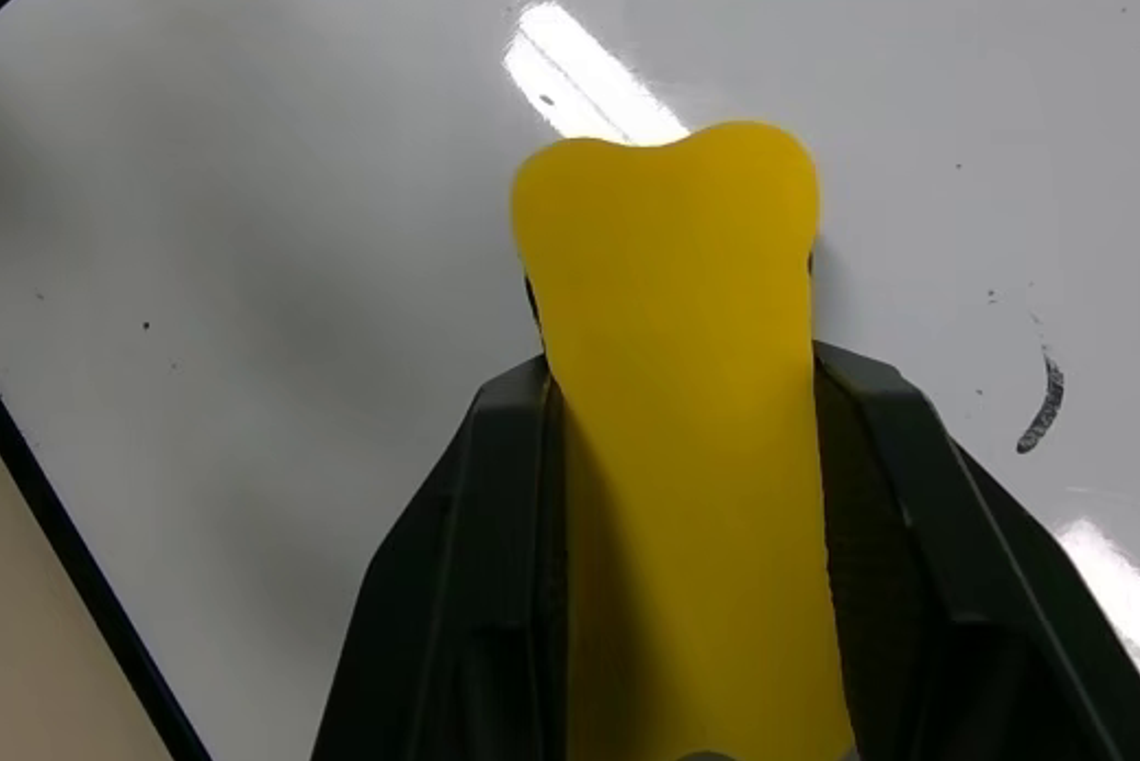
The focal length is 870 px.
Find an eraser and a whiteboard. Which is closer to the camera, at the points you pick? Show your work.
Eraser: pixel (682, 437), depth: about 8.9 cm
Whiteboard: pixel (340, 108), depth: about 13.5 cm
Depths: 8.9 < 13.5
Closer: eraser
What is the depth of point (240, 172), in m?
0.14
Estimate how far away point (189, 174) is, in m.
0.14
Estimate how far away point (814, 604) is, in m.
0.09
